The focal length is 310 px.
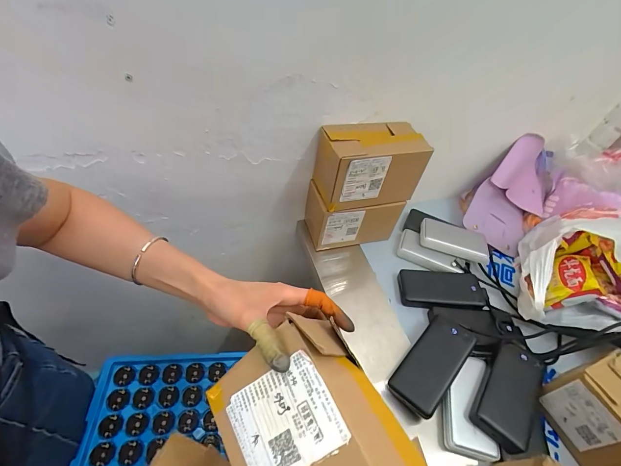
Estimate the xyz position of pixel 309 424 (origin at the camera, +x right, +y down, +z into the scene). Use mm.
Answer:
(-1, 155, 249)

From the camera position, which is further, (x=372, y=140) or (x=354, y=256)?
(x=354, y=256)

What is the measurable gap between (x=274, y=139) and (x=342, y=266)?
13.52 inches

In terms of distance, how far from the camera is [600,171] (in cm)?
68.6

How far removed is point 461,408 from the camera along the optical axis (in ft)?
1.49

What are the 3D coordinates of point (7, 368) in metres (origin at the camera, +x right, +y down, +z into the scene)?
(-0.355, 0.159, 0.363)

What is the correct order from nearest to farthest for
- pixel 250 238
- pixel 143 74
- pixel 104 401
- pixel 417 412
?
pixel 143 74, pixel 417 412, pixel 104 401, pixel 250 238

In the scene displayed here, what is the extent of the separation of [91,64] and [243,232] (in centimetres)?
38.7

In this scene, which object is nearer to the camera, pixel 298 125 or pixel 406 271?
pixel 298 125

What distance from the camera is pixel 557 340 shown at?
582 millimetres

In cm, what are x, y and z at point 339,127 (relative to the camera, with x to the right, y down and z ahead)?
(5.2, -18.7, 54.2)

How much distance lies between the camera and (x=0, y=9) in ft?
1.02

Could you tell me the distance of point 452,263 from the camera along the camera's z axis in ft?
2.09

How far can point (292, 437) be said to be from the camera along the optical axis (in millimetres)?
252

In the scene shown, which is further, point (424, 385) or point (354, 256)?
point (354, 256)

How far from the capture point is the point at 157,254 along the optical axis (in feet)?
1.09

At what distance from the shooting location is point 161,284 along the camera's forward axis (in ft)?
1.10

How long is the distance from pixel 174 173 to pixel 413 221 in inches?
20.37

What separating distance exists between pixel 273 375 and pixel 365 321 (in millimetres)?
303

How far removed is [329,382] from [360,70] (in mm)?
404

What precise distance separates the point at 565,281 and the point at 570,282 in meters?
0.01

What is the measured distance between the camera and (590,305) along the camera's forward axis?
0.54m

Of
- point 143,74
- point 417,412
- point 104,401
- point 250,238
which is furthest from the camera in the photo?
point 250,238
